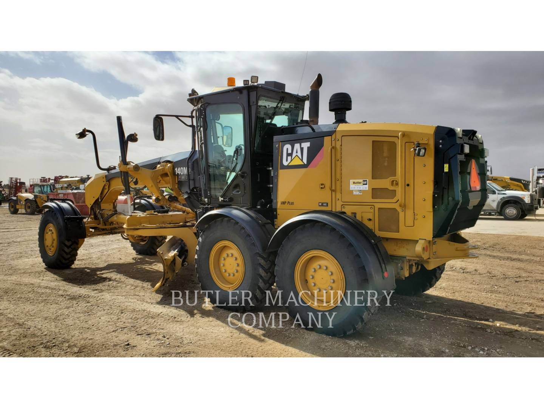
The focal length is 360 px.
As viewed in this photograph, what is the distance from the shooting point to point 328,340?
12.4ft

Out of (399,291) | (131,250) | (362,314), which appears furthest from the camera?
(131,250)

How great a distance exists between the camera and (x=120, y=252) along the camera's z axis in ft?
30.0

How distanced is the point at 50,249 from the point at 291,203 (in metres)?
5.47

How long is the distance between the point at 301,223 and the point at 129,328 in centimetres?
233

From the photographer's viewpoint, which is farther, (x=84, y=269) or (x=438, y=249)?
(x=84, y=269)

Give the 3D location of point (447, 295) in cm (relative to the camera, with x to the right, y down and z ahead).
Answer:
(271, 141, 556)

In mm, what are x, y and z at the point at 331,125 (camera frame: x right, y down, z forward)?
(705, -930, 4289)

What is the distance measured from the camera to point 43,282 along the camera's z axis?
6180 millimetres

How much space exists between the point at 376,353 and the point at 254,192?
257 cm

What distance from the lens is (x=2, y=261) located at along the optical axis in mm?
7926

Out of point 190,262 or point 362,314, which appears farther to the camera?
point 190,262

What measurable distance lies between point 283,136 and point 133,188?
179 inches

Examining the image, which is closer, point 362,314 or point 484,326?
point 362,314

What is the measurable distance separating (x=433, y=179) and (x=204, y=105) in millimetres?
3410

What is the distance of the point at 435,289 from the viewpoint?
5844 mm

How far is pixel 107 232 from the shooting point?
761cm

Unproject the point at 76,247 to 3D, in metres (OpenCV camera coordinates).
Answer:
(-3.89, 0.87, 7.14)

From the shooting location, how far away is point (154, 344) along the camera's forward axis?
12.3 ft

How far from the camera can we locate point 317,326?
3.92 metres

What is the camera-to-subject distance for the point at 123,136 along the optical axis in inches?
248

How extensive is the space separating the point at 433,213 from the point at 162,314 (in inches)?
137

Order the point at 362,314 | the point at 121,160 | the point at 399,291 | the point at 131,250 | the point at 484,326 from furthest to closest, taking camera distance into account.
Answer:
the point at 131,250, the point at 121,160, the point at 399,291, the point at 484,326, the point at 362,314
